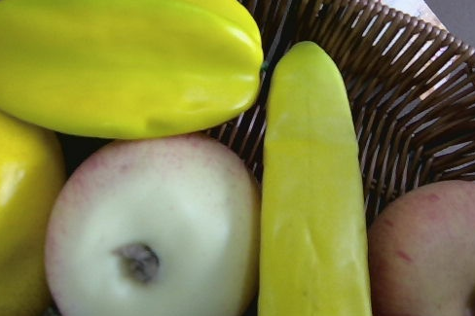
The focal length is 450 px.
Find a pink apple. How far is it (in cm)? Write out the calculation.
Position in the image: (152, 241)
Opposite edges: (47, 245), (257, 245)
Span in pixels = 257 - 47 = 210 px
Actual span ≈ 6.6 cm
Depth = focal length · actual span / span in pixels = 450 · 6.6 / 210 = 14.1 cm
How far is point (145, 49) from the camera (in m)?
0.15
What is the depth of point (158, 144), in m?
0.15
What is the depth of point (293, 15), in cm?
18.7
